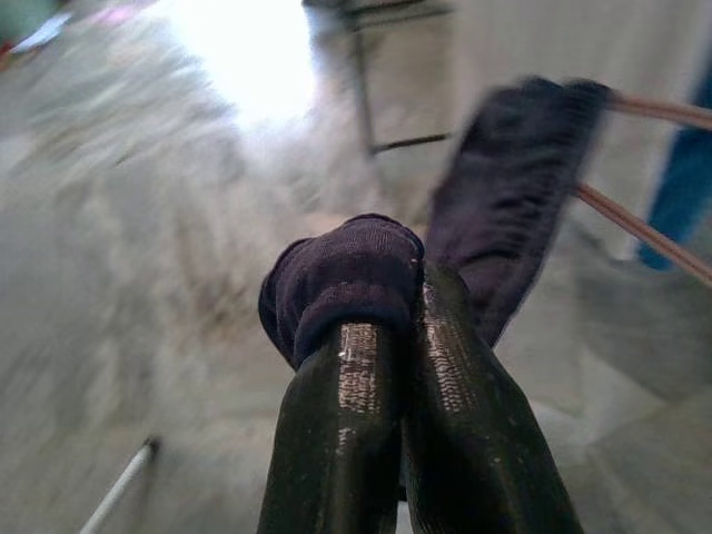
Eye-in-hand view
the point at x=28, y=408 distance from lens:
92 cm
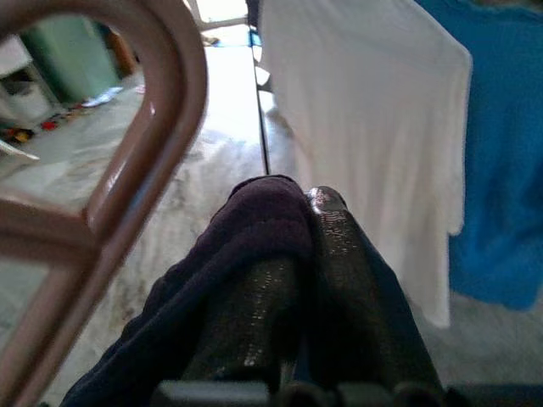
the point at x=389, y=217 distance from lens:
68 cm
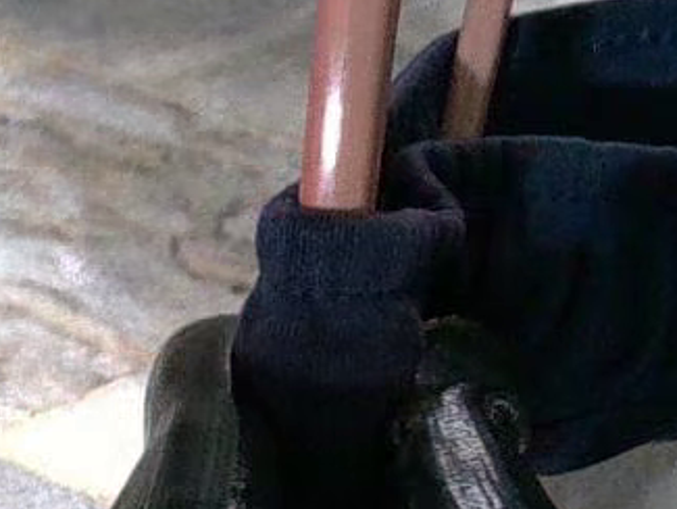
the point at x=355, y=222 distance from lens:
7 cm
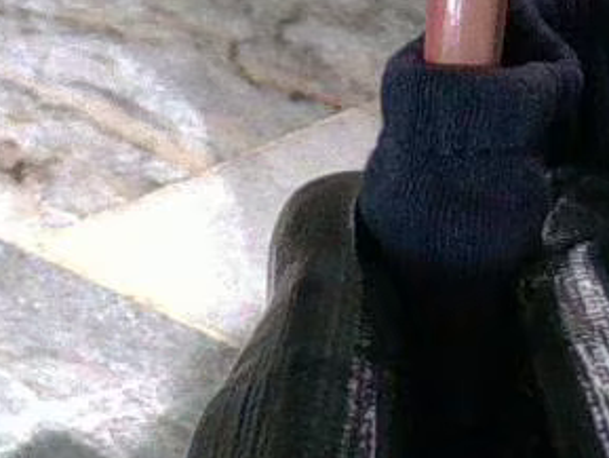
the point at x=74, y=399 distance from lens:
69 cm
